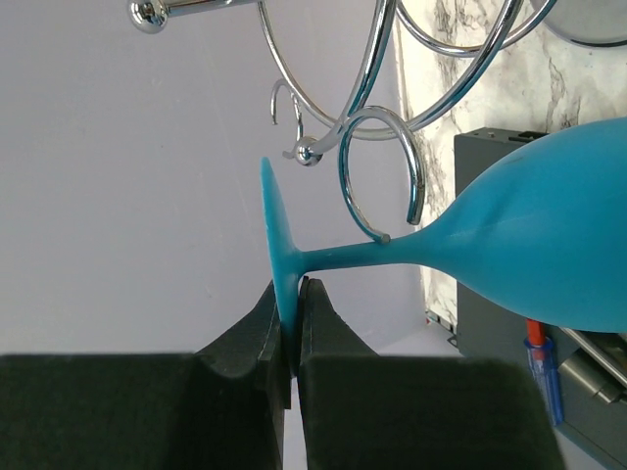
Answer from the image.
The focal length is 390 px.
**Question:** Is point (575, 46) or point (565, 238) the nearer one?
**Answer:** In the comparison between point (575, 46) and point (565, 238), the closer to the camera is point (565, 238).

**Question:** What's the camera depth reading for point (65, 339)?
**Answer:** The camera sees point (65, 339) at a depth of 16.9 inches.

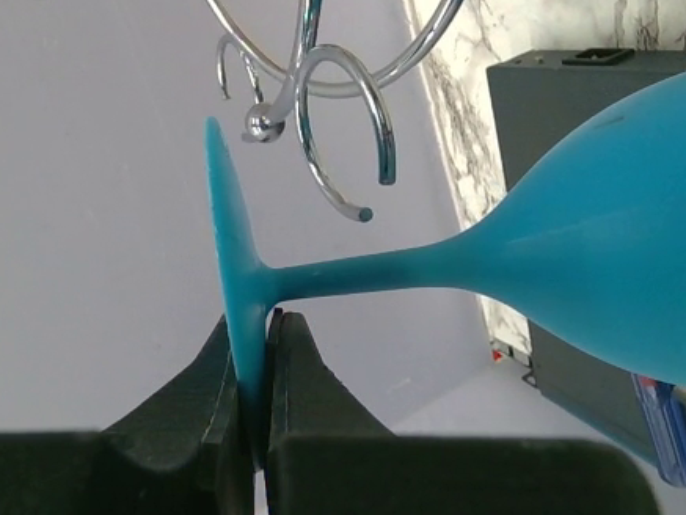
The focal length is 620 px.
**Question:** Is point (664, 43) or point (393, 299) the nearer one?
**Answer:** In the comparison between point (664, 43) and point (393, 299), the closer to the camera is point (664, 43).

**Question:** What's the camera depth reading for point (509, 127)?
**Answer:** The camera sees point (509, 127) at a depth of 16.9 inches.

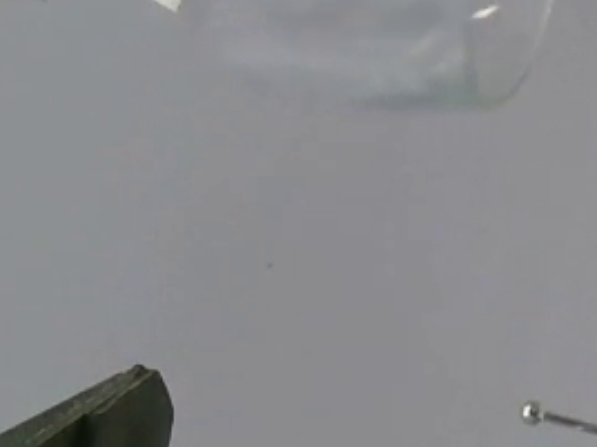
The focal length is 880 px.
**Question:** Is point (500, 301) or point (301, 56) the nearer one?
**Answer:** In the comparison between point (500, 301) and point (301, 56), the closer to the camera is point (301, 56).

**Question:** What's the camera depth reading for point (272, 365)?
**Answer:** The camera sees point (272, 365) at a depth of 29.8 inches.

